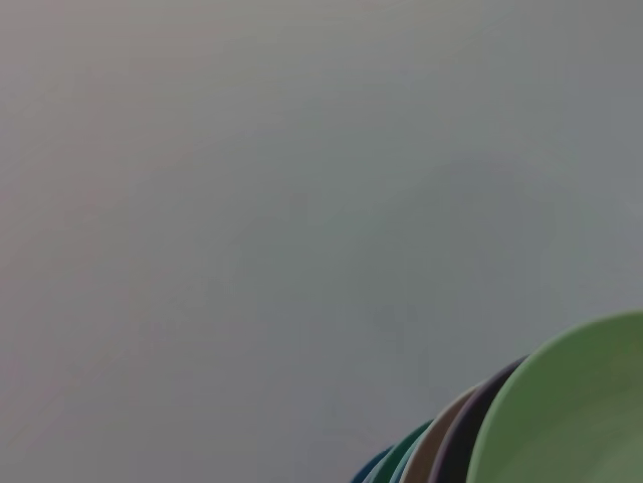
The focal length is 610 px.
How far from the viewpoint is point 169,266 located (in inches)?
18.61

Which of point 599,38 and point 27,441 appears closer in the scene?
point 27,441

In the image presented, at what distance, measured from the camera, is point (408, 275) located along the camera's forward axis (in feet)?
1.591

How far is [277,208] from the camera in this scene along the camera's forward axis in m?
0.497

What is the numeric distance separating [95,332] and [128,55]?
0.781ft

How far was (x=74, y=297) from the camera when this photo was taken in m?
0.452

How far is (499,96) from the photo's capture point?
0.551 meters

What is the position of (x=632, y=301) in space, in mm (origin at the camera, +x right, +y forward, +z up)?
(251, 488, -45)

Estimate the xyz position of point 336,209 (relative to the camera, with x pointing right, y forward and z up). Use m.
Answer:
(0.017, 0.501, 0.028)

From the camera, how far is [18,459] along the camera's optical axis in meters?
0.403

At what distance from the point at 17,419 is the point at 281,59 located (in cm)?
35.2

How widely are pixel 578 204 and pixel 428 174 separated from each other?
127 mm

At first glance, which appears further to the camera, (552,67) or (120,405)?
(552,67)

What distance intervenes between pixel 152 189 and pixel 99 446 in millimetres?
195

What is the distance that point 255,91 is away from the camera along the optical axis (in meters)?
0.530

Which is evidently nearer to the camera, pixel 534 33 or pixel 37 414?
pixel 37 414

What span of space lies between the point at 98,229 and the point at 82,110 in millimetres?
106

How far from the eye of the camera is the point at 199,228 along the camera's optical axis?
1.594ft

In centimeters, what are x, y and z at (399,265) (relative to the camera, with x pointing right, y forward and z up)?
(6.7, 48.7, -1.7)

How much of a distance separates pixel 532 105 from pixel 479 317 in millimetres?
206

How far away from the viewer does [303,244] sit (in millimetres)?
489
